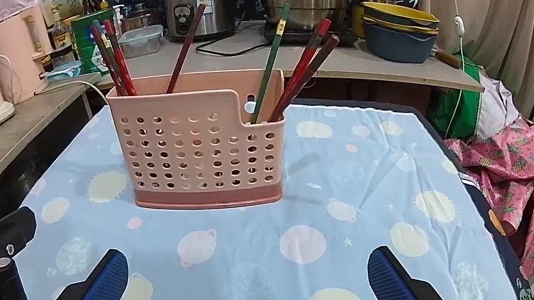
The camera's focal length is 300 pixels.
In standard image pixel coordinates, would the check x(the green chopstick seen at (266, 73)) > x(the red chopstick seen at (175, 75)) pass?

yes

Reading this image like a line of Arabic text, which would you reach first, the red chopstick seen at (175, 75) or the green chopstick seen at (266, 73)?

the green chopstick

